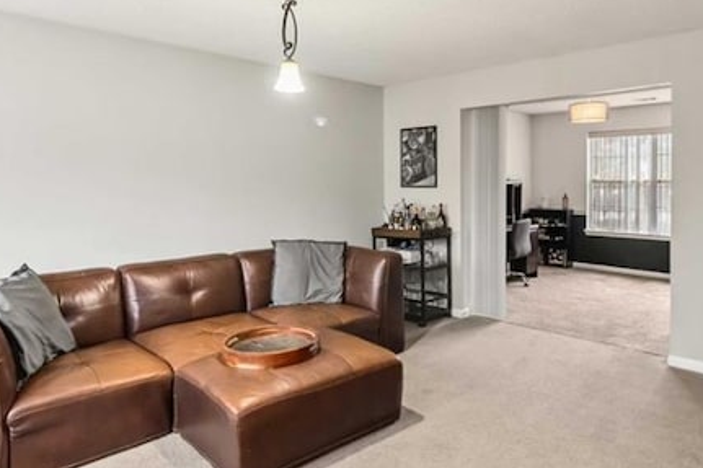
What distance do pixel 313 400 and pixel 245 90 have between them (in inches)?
113

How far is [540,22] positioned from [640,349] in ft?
8.99

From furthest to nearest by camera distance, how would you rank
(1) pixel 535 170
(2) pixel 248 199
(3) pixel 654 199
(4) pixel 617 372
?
1. (1) pixel 535 170
2. (3) pixel 654 199
3. (2) pixel 248 199
4. (4) pixel 617 372

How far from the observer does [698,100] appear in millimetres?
3389

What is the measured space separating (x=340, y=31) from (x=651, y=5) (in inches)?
79.0

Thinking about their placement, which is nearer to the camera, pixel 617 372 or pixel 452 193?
pixel 617 372

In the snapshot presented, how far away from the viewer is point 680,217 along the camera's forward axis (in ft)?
11.6

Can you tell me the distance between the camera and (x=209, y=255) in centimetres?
401

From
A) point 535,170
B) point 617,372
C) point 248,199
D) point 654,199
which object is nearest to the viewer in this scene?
point 617,372

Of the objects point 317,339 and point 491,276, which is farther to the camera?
point 491,276

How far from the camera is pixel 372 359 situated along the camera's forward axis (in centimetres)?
276

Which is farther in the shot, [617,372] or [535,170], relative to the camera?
[535,170]

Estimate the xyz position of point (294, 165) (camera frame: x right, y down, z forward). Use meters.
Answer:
(-0.54, -0.66, 4.72)

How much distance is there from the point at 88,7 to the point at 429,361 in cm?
335

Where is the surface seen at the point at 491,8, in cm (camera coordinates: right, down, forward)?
(88, -141, 300)

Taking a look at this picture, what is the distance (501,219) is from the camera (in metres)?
5.18

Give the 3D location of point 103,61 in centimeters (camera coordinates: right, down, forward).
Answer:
(-177, -124, 355)

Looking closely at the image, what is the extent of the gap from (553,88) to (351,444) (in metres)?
3.26

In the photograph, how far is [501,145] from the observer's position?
513 cm

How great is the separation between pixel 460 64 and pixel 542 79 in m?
0.74

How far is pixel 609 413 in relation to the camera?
2.94m

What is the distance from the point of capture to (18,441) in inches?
91.5

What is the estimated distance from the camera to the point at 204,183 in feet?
13.5
